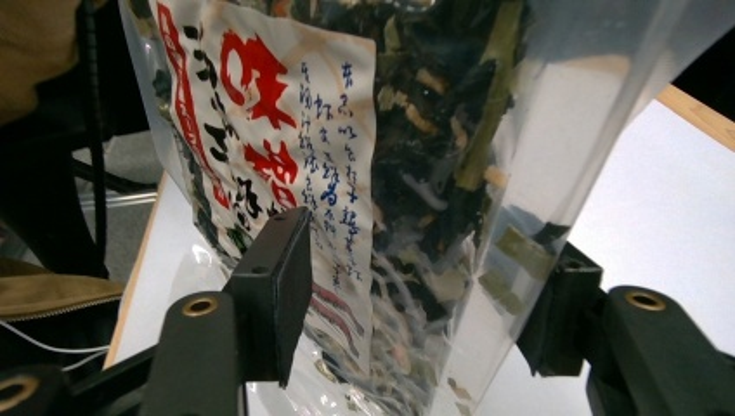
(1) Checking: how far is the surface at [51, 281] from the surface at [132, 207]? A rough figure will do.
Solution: The distance of the surface at [51, 281] from the surface at [132, 207] is about 1.12 meters.
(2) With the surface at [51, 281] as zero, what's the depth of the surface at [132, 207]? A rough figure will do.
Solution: The depth gap between the surface at [51, 281] and the farther surface at [132, 207] is 0.98 meters.
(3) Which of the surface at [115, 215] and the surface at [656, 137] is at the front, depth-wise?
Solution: From the camera's viewpoint, the closer of the surface at [115, 215] and the surface at [656, 137] is the surface at [656, 137].
